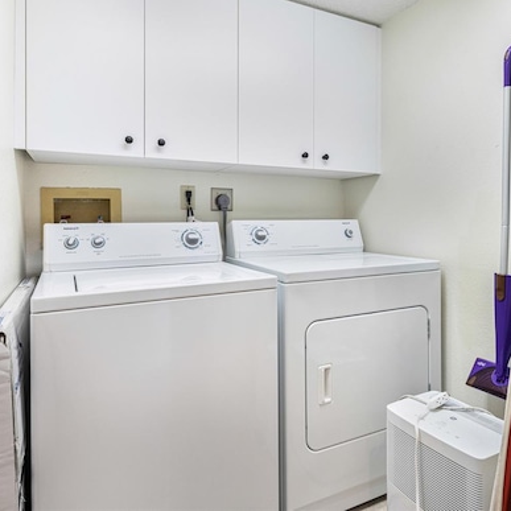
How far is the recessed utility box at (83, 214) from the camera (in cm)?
186.9
